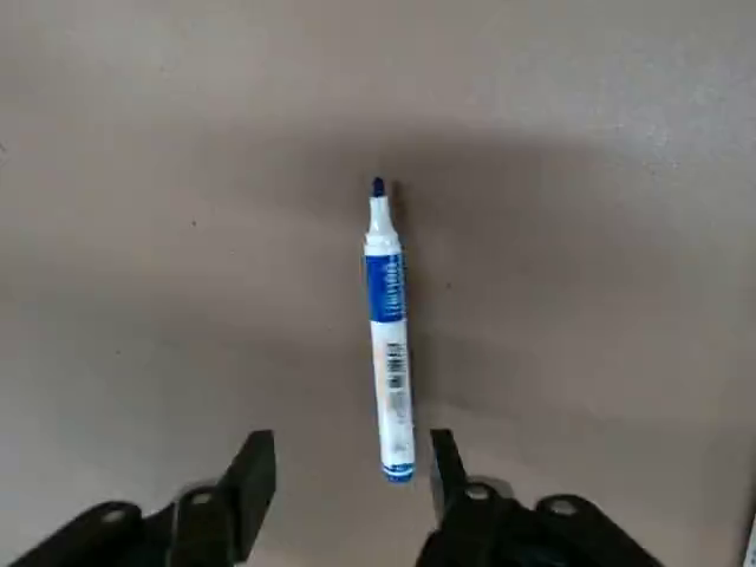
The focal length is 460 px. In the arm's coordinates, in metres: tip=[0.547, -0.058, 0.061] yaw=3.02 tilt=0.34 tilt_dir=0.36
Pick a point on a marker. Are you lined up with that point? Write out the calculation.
Marker: at (386, 332)
Going straight down, the gripper lands at: (391, 385)
Offset right in the image ≈ -0.002 m
Offset up in the image ≈ 0.024 m
Image right, in the arm's axes = (cos(yaw), sin(yaw)) = (cos(3.02), sin(3.02)) = (-0.993, 0.121)
Image up, in the arm's axes = (-sin(yaw), cos(yaw)) = (-0.121, -0.993)
Move = offset right × image right + offset up × image up = -0.002 × (-0.993, 0.121) + 0.024 × (-0.121, -0.993) = (-0.001, -0.024) m
Target = tip + move = (0.547, -0.058) + (-0.001, -0.024) = (0.546, -0.082) m
Distance to move = √((-0.001)² + (-0.024)²) = 0.024 m
Lined up (within 0.02 m)? 0.024 ≥ 0.02, so no
